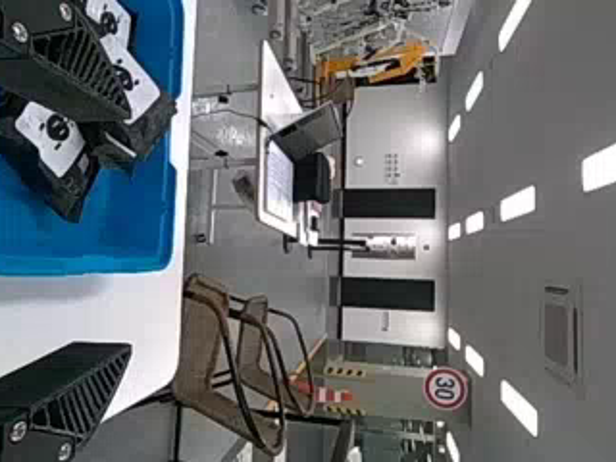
### With x increasing rightward, is the step dx from the square vent to the image centre positive?
No.

### The round sign would end up on which side, right or left, if the picture were turned through 360°?
Right.

### To move the square vent toward the middle of the image, do I slide it left or right?
Left.

